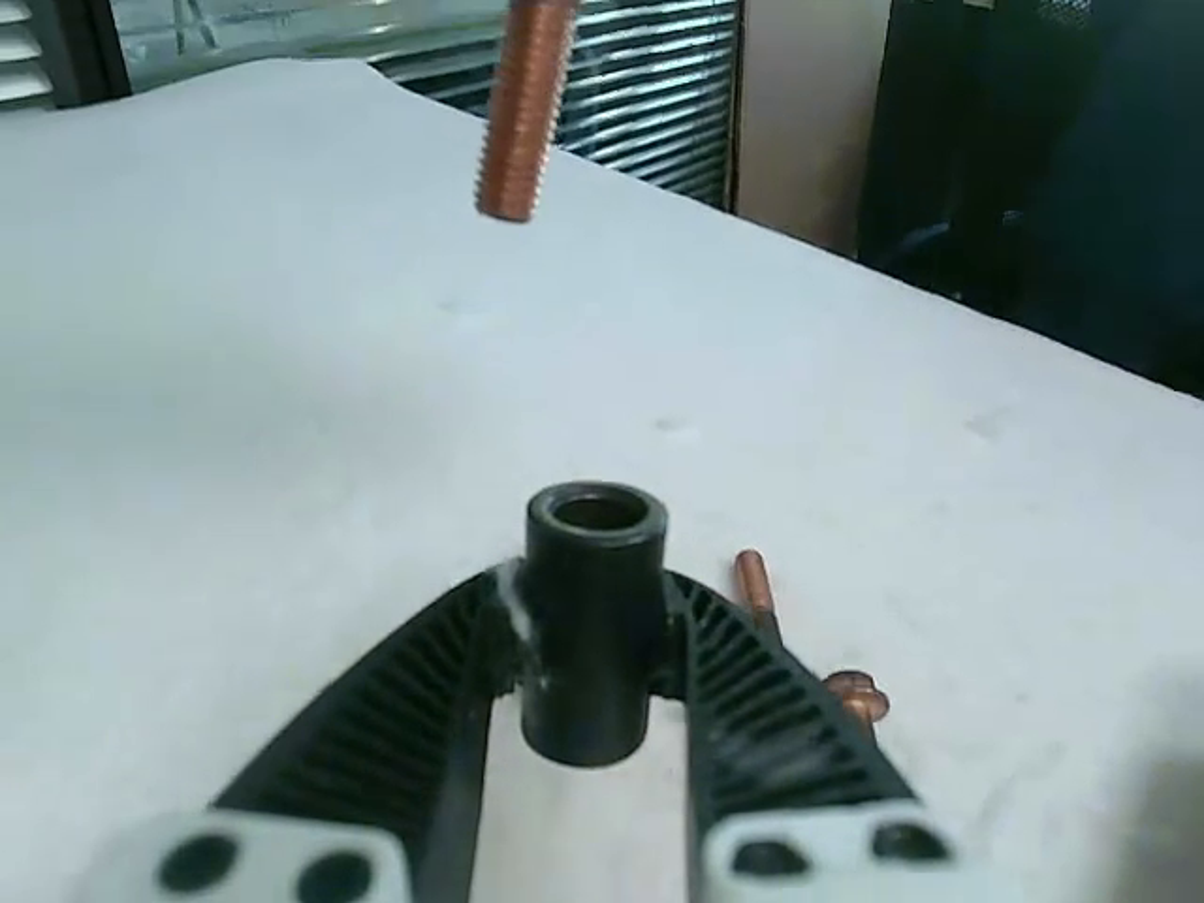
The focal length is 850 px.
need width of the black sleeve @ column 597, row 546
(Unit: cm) The black sleeve @ column 597, row 546: about 2.2 cm.
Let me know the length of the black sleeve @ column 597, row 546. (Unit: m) Around 0.041 m, longest side.
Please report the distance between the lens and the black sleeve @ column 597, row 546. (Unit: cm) Looks like 11.1 cm.
